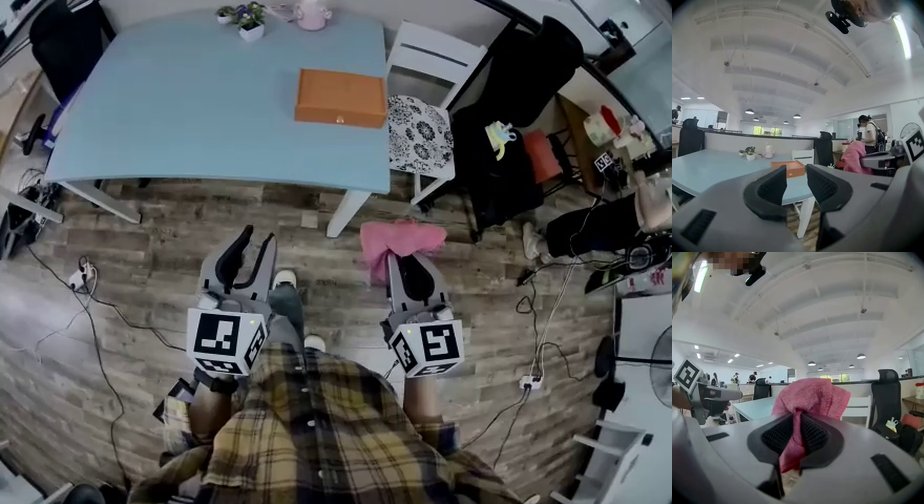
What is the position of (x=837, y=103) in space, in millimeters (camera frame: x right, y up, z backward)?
(2020, 1154, -3498)

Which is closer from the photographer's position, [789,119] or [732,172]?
[732,172]

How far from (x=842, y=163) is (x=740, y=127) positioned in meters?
6.713

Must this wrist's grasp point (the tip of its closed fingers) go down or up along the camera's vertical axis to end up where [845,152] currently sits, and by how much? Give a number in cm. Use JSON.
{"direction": "down", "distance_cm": 2.3}

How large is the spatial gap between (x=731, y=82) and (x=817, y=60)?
443.1 centimetres

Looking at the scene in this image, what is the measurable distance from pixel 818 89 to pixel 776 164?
4373mm

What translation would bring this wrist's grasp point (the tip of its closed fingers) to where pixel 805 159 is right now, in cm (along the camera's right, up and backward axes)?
(10.6, -45.4, -94.3)

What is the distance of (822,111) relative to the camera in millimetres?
4360

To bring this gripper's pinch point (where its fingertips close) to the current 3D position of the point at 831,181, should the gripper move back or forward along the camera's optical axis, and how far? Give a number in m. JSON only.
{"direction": "back", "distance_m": 0.057}

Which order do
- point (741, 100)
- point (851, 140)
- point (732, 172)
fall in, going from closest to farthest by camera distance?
point (732, 172), point (851, 140), point (741, 100)

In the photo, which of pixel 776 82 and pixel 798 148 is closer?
pixel 798 148

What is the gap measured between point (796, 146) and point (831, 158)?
661 millimetres

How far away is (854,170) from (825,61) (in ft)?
10.652

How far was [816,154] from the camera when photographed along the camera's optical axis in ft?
3.765

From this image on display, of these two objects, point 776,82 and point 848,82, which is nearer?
point 848,82

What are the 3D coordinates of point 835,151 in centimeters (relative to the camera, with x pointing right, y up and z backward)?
(84.7, -54.9, -149.8)

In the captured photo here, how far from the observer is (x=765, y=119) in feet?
19.838

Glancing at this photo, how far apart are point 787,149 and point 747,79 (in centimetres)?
418.5

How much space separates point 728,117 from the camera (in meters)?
3.990

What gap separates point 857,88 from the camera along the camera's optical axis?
2.564 metres

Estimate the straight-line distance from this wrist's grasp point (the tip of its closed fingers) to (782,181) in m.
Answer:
0.041

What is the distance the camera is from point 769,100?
4.907m

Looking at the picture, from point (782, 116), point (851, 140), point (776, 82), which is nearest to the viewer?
point (851, 140)

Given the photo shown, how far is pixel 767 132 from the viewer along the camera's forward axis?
5681 mm

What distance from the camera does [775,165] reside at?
0.502m

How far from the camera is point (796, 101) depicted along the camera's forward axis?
5080 millimetres

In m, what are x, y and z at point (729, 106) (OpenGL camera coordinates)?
(-4.557, 1.313, -3.737)
